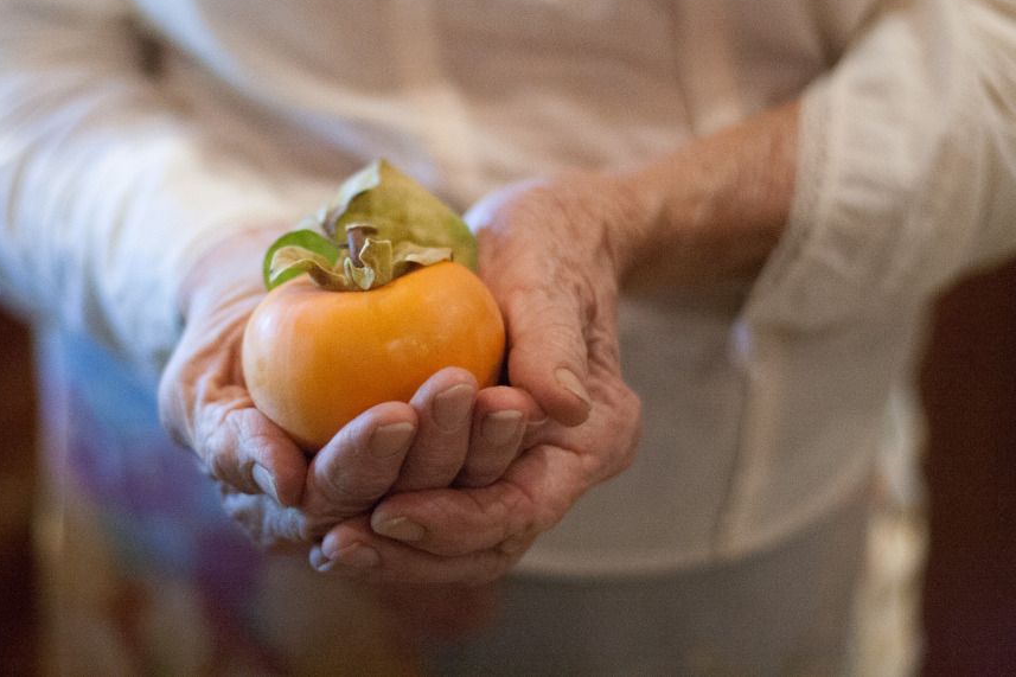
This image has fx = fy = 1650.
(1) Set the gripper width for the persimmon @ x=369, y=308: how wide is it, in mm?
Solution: 78 mm.
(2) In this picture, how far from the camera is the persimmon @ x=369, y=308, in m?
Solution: 0.463 m.
